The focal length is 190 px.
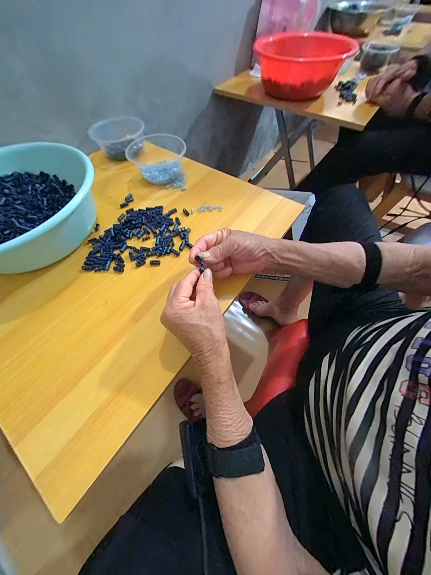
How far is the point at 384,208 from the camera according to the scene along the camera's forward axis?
73.1 centimetres

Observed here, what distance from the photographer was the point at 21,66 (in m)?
0.38

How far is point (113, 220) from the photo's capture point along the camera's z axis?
0.40 meters

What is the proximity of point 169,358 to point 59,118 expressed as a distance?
62.5 centimetres

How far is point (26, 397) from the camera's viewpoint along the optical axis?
0.25m

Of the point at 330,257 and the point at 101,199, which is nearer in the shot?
the point at 330,257

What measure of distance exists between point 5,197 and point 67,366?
0.36 metres

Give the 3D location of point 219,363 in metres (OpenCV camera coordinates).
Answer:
(0.004, 0.087, 0.214)

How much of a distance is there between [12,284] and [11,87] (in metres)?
0.41

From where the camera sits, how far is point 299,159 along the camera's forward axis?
1.32m

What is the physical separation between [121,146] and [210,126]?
2.077 ft

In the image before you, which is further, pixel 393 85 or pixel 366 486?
pixel 393 85

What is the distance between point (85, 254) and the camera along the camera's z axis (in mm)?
357

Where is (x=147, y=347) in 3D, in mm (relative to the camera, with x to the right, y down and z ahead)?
(-101, 89, 277)

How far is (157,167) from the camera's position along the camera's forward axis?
17.83 inches

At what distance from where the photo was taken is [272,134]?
1.22m

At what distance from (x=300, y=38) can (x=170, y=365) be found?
1.14 meters

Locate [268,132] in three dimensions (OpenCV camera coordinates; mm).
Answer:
(337, -988, 1184)

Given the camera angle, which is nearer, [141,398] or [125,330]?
[141,398]

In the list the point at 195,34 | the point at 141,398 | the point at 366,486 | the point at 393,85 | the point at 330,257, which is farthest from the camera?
the point at 195,34

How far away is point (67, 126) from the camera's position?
465mm

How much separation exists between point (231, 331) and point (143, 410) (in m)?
0.56

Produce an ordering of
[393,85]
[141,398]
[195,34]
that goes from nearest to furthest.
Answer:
[141,398] → [393,85] → [195,34]
